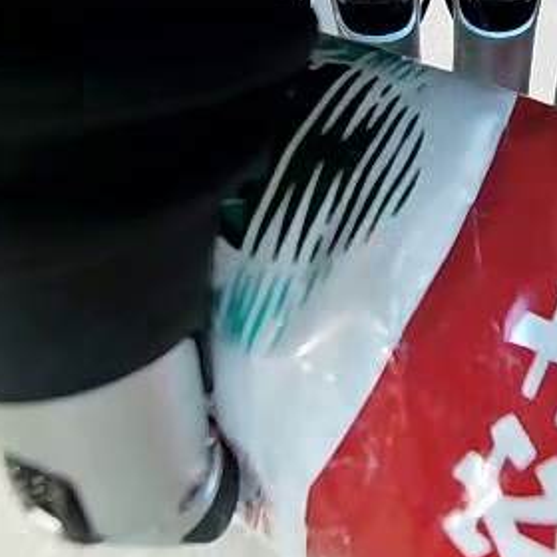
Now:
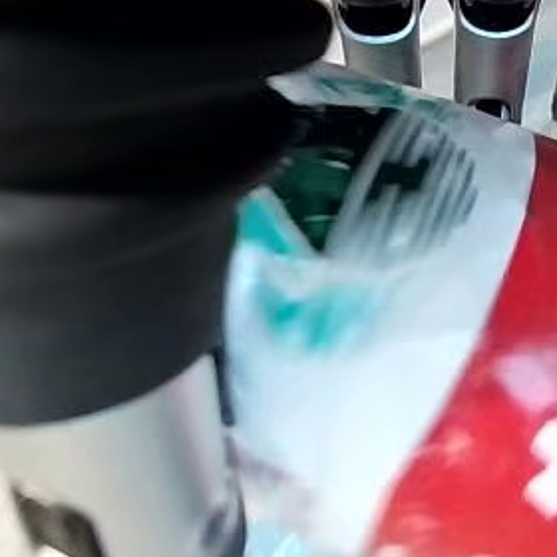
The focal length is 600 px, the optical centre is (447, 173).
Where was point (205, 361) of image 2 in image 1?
on the gripper
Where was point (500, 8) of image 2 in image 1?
on the gripper
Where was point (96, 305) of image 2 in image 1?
on the gripper
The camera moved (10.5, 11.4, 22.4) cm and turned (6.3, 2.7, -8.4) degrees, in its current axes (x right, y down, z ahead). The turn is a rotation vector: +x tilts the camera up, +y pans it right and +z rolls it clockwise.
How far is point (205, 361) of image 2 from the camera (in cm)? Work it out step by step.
Match in image 1: it moves with the camera, so can't triangulate
Depth ≈ 7.0 cm
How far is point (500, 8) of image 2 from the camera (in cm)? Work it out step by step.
Match in image 1: it moves with the camera, so can't triangulate
Depth ≈ 13.9 cm
